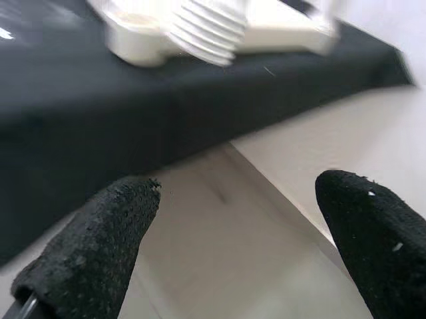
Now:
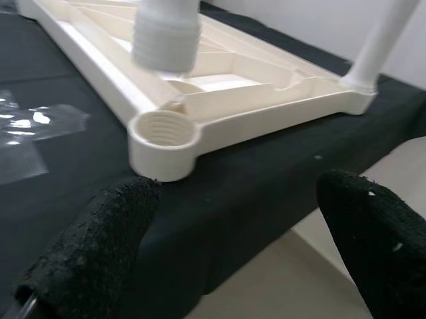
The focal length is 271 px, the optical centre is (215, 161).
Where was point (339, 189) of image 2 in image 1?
on the gripper
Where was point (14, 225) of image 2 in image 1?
out of view
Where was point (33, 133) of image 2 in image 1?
out of view
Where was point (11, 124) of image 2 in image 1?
out of view
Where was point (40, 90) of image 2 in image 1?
out of view
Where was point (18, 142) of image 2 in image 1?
out of view
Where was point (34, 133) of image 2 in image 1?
out of view
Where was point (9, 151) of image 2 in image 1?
out of view
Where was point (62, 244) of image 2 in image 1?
on the gripper
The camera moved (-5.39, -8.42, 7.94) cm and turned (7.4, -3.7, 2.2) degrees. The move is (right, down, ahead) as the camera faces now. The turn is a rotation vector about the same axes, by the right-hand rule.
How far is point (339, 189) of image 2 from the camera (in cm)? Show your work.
In image 1: it moves with the camera, so can't triangulate
Depth ≈ 8.8 cm
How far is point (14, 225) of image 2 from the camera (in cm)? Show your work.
In image 1: out of view, so can't triangulate
Depth ≈ 17.9 cm
